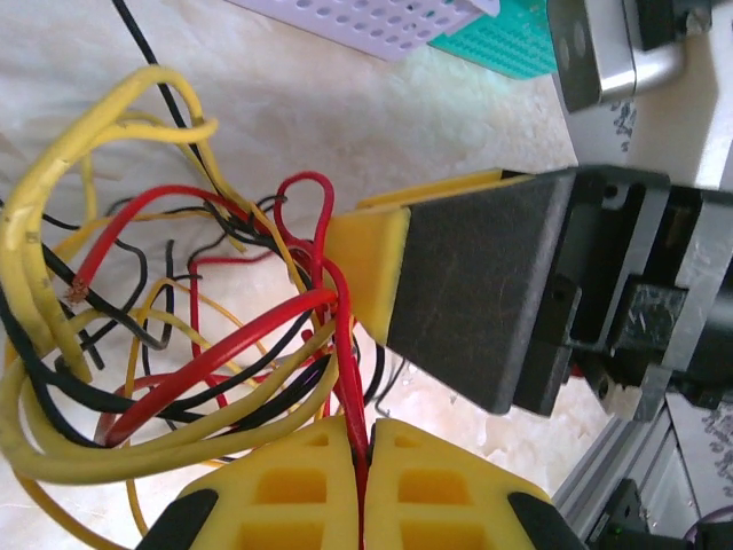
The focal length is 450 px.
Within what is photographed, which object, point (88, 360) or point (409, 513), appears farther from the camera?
point (88, 360)

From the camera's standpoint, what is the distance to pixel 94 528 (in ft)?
0.491

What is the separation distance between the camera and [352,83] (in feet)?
0.972

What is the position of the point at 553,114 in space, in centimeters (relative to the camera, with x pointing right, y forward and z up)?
(24.3, 55.8, 20.5)

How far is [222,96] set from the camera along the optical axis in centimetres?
22.3

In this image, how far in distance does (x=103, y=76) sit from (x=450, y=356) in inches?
7.09

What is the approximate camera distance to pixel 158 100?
0.199 metres

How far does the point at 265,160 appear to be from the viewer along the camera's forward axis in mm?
233

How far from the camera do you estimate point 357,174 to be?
0.919 feet

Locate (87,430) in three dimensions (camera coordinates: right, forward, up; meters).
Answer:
(-0.094, 0.154, -0.052)

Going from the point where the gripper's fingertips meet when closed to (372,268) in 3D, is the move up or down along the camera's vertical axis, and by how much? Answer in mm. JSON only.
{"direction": "up", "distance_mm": 37}

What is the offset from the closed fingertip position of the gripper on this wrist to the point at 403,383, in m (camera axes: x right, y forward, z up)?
(0.026, 0.173, -0.028)

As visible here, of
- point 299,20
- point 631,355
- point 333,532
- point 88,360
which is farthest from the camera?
point 299,20

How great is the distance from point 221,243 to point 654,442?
592 mm

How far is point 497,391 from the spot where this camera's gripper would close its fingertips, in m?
0.037

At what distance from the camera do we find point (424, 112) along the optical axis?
349mm

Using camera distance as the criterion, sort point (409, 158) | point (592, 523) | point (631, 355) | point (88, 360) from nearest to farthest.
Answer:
point (631, 355) < point (88, 360) < point (409, 158) < point (592, 523)

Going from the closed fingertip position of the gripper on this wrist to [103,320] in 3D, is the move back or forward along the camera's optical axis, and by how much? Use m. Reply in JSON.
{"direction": "forward", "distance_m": 0.071}

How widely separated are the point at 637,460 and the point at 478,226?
53.6cm

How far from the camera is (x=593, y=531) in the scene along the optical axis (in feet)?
1.278

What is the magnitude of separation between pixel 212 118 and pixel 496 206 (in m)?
0.165

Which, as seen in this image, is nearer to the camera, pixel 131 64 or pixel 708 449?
pixel 131 64

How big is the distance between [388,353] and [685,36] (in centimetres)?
19.5

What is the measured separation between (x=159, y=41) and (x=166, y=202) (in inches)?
3.08

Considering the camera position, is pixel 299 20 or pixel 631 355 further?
pixel 299 20

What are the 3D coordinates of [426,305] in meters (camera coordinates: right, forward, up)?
(0.016, 0.110, -0.006)

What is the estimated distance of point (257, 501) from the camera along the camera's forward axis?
65mm
